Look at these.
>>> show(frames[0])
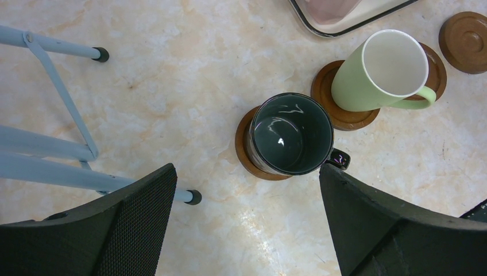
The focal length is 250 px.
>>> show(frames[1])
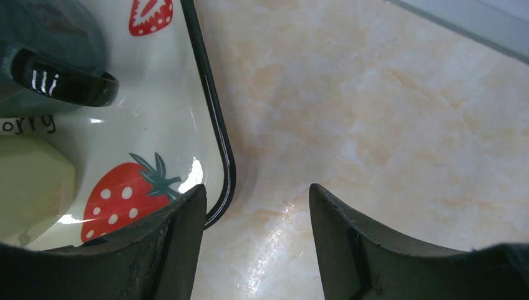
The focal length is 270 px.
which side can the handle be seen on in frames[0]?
right
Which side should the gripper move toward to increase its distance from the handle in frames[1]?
right
